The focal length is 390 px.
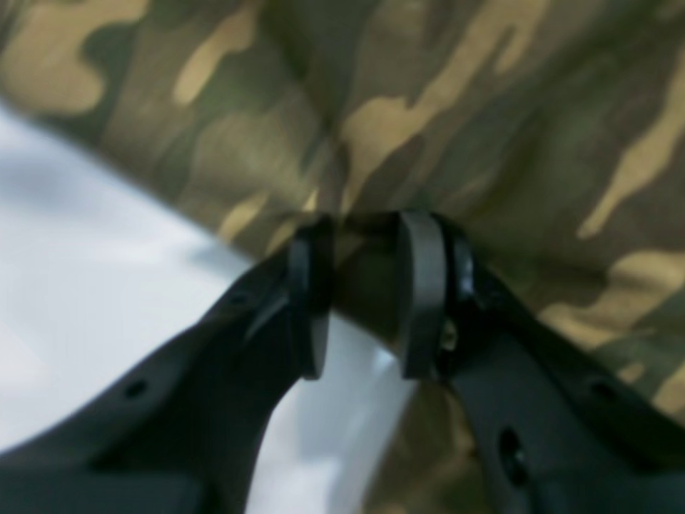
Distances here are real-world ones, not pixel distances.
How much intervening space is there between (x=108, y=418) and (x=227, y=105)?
8.0 cm

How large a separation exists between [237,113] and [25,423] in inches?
4.68

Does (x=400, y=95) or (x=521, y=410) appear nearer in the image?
(x=521, y=410)

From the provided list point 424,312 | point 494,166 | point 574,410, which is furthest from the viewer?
point 494,166

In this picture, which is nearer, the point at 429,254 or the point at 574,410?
the point at 574,410

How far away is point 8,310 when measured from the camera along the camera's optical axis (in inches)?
4.87

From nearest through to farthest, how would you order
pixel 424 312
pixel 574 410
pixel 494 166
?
pixel 574 410, pixel 424 312, pixel 494 166

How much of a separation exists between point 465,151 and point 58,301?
130 millimetres

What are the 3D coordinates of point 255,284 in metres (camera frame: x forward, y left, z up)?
(0.089, 0.019, -0.006)

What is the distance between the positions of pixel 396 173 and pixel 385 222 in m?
0.014

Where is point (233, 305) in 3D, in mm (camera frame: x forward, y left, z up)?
(82, 22, -10)

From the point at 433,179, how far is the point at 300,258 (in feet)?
0.168

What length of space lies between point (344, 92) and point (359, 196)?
0.096ft

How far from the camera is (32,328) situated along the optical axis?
12.4 cm

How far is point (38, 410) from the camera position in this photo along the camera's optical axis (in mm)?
129

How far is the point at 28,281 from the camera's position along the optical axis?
12.2 centimetres

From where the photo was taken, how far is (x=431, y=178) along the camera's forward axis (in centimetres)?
11.4

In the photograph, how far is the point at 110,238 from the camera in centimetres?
12.0

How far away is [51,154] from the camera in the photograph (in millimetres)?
116

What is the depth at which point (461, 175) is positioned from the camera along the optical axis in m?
0.116

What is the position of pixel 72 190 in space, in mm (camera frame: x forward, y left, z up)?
(118, 77, 19)

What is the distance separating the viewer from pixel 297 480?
0.451ft
